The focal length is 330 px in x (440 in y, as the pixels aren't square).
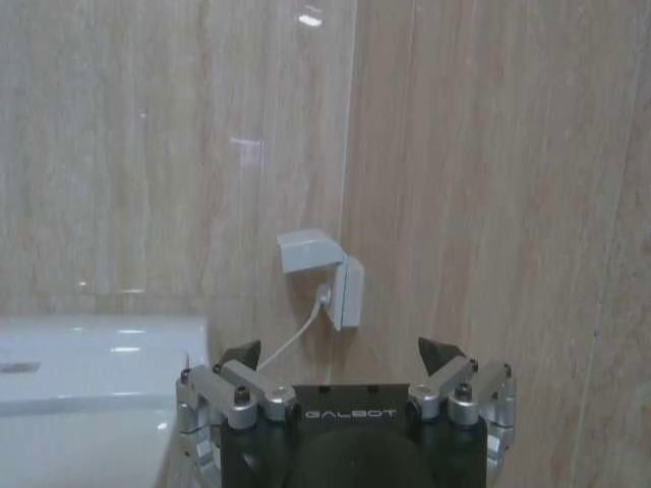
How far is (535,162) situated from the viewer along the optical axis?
230 millimetres

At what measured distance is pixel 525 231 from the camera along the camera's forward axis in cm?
23.5

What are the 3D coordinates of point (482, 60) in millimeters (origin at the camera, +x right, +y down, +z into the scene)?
(133, -124, 285)

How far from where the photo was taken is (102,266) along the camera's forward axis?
559 mm

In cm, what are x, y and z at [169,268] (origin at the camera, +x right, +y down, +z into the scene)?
(-27.8, 2.4, 57.2)

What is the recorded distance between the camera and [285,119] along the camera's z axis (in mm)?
555

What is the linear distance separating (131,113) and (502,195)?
560 millimetres

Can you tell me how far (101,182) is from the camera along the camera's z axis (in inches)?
21.46

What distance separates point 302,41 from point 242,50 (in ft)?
0.332

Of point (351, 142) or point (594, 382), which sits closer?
point (594, 382)

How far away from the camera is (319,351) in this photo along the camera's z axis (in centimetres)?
59.9

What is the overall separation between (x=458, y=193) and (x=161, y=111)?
1.580 ft

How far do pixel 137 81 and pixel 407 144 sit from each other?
1.456 ft

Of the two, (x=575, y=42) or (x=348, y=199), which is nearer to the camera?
(x=575, y=42)

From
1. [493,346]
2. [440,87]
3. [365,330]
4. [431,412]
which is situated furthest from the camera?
[365,330]

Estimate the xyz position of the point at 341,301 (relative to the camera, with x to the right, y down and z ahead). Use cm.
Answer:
(2.0, 6.2, 53.6)

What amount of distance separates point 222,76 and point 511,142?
44.3 cm

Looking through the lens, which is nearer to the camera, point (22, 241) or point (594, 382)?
point (594, 382)

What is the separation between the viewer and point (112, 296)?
0.568 m

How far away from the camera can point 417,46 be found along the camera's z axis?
1.288ft

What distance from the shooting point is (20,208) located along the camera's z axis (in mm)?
528

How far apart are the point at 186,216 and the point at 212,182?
6.2cm

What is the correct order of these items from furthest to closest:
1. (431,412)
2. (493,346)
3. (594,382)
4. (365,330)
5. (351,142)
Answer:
(351,142)
(365,330)
(493,346)
(594,382)
(431,412)
